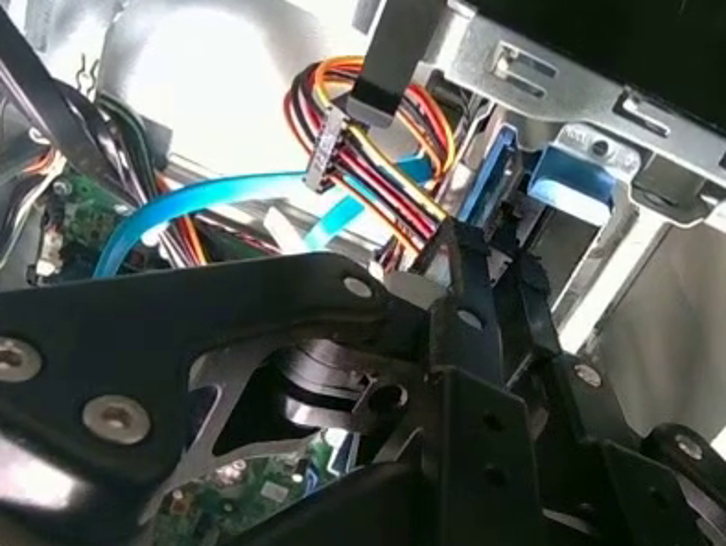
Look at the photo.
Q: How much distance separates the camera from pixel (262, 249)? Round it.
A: 11 in.
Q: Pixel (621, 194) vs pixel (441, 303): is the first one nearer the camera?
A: No.
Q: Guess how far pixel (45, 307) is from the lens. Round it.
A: 3 in.
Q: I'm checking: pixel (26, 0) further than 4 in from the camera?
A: Yes.
